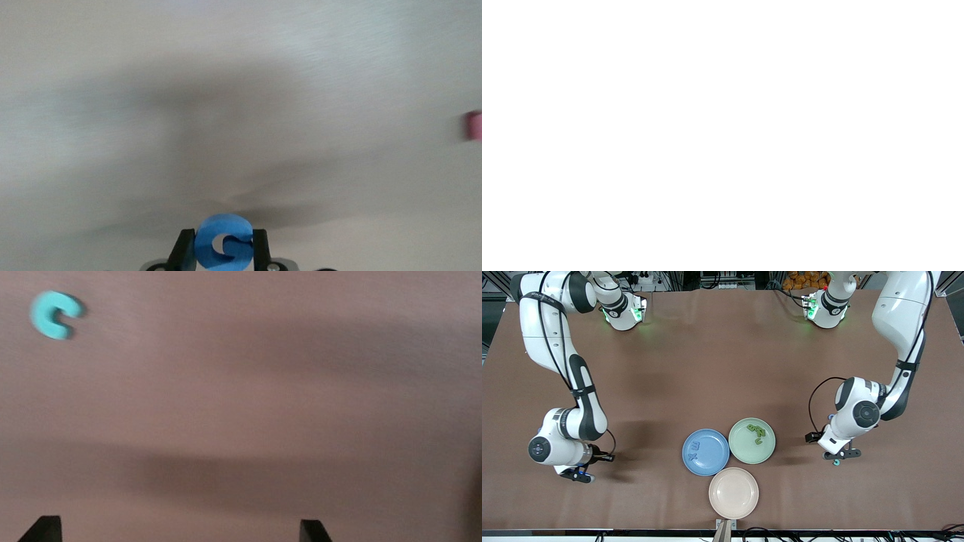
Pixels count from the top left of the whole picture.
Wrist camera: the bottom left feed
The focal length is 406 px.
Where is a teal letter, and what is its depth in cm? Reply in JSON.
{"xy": [56, 316], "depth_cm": 22.4}
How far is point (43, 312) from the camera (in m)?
0.218
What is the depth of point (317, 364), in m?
0.225
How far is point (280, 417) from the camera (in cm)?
23.0
